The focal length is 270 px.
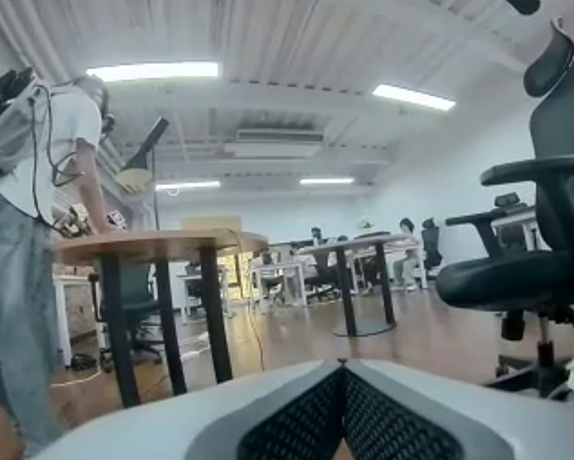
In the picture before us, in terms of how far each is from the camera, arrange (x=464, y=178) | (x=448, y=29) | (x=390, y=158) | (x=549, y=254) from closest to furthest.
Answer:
(x=549, y=254) → (x=448, y=29) → (x=464, y=178) → (x=390, y=158)

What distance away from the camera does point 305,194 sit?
209.48 inches

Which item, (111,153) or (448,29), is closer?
(448,29)

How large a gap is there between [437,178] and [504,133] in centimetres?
132.6

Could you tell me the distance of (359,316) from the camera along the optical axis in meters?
2.68

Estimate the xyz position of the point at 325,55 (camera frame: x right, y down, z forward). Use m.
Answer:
(0.375, -2.094, 2.940)

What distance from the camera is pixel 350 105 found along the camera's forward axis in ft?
11.93

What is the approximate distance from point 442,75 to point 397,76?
0.69m

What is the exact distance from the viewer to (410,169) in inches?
180.39

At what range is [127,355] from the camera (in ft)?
3.23

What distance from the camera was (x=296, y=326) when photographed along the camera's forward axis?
9.110 feet

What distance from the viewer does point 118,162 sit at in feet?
13.73

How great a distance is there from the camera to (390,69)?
3120mm

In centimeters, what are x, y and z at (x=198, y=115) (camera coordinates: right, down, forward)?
(-132.2, -164.2, 385.4)

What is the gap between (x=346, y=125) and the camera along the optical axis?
440.7 cm

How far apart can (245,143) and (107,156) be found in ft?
7.04

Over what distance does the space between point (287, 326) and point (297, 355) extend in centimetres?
111.6

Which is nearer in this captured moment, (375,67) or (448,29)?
(448,29)

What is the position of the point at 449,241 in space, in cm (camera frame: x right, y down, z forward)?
(249.5, 18.5, 372.3)

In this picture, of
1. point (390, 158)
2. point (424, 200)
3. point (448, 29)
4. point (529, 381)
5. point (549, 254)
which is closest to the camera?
point (549, 254)

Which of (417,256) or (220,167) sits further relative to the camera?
(220,167)

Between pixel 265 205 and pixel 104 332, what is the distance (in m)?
3.40

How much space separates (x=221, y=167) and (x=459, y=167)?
4156 millimetres
